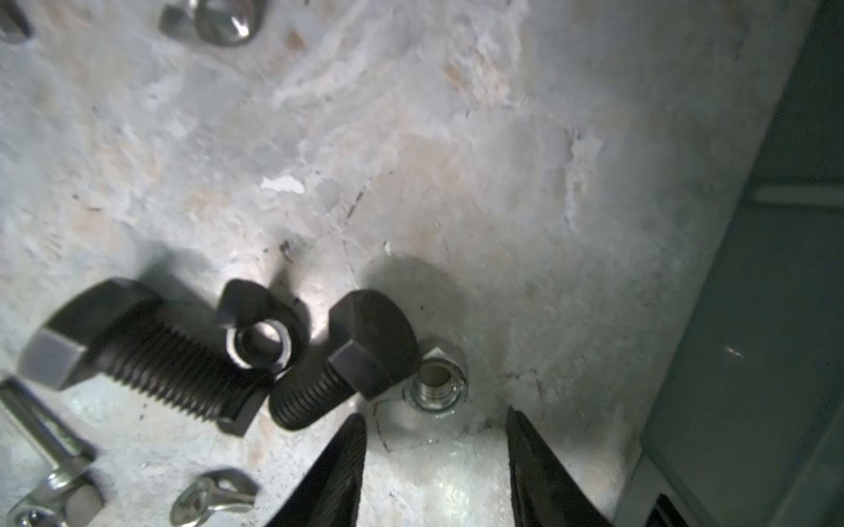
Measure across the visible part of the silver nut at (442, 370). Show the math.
Real span: about 2.2 cm
Opposite edges: (427, 412), (453, 345)
Span in pixels = sqrt((453 - 427)^2 + (412 - 345)^2) = 72 px
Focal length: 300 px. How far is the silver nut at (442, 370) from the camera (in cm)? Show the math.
Depth = focal length * real span / span in pixels = 300 * 2.2 / 72 = 9.2 cm
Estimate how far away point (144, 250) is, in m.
0.082
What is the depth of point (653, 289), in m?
0.090
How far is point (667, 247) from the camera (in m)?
0.087
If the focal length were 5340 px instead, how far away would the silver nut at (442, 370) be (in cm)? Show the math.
Depth = focal length * real span / span in pixels = 5340 * 2.2 / 72 = 163.2 cm
